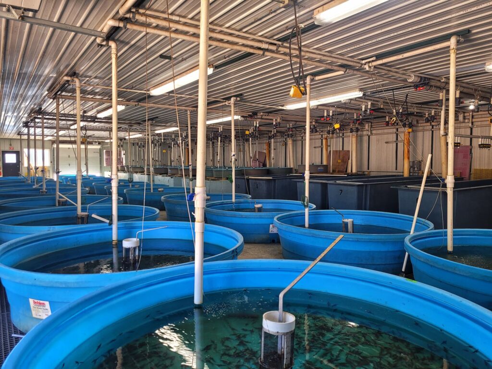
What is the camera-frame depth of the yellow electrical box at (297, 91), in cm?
404.7
